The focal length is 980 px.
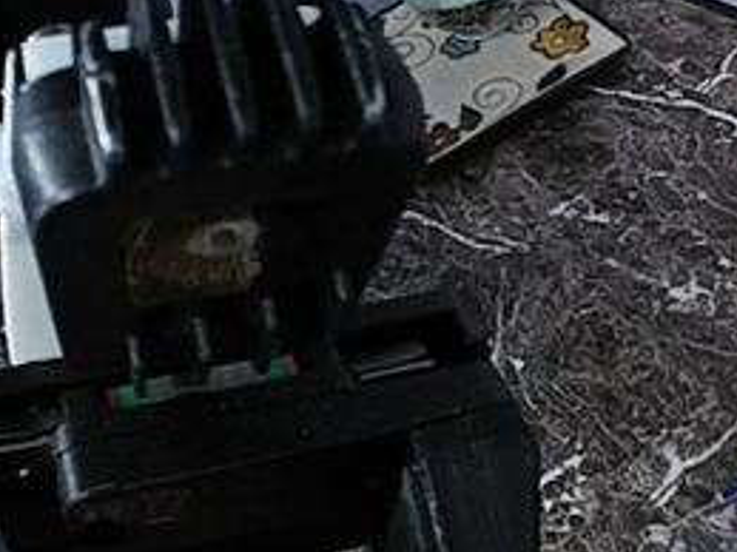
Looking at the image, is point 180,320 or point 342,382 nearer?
point 180,320

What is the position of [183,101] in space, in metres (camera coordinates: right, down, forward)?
(-0.015, -0.014, 0.076)

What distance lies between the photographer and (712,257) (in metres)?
0.592

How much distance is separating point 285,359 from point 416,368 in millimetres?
23

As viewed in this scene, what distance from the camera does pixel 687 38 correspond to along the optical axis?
0.731 metres

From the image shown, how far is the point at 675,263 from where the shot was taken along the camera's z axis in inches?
23.50

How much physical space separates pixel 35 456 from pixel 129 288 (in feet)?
0.206

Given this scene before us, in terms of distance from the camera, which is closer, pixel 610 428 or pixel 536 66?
pixel 610 428

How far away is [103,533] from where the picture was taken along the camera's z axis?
0.141m

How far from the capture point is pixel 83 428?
13.8cm

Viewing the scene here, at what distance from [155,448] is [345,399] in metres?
0.030

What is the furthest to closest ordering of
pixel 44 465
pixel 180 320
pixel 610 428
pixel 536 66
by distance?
pixel 536 66
pixel 610 428
pixel 44 465
pixel 180 320

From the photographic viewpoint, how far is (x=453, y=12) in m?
0.757

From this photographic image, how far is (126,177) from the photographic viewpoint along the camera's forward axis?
75 mm

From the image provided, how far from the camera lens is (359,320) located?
0.161 meters

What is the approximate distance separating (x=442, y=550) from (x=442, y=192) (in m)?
0.577

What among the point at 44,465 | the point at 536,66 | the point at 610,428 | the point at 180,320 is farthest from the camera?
the point at 536,66

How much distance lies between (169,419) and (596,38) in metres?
0.668

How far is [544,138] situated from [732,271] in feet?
0.621

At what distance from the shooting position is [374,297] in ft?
2.162

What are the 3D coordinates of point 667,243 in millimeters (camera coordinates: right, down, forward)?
(192, -20, 609)

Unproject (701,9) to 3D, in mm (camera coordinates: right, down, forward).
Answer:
(275, -215, 749)

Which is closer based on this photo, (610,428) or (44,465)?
(44,465)
